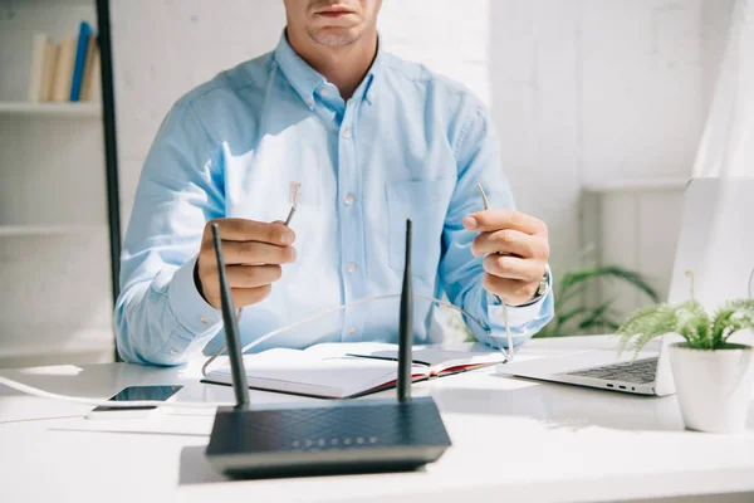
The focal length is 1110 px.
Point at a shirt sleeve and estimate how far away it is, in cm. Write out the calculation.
Location: (170, 245)
Edge pixels: (155, 364), (187, 102)
Size in pixels = sqrt((187 - 155)^2 + (364 - 102)^2) = 264 px
Actual size ≈ 37.7 cm
Distance = focal length * actual size / size in pixels = 1110 * 37.7 / 264 = 158.5 cm
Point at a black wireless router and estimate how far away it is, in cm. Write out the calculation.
Location: (329, 421)
Edge pixels: (216, 419), (437, 416)
Size in pixels = sqrt((437 - 216)^2 + (419 - 416)^2) = 221 px
Actual size ≈ 19.6 cm
Distance = focal length * actual size / size in pixels = 1110 * 19.6 / 221 = 98.4 cm
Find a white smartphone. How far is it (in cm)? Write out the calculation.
Location: (135, 396)
Edge pixels: (87, 416), (182, 386)
Size in pixels = sqrt((182 - 87)^2 + (416 - 386)^2) = 100 px
Actual size ≈ 11.2 cm
Distance = focal length * actual size / size in pixels = 1110 * 11.2 / 100 = 124.3 cm
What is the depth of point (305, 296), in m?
1.716
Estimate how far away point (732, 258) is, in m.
1.150
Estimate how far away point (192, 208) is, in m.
1.648
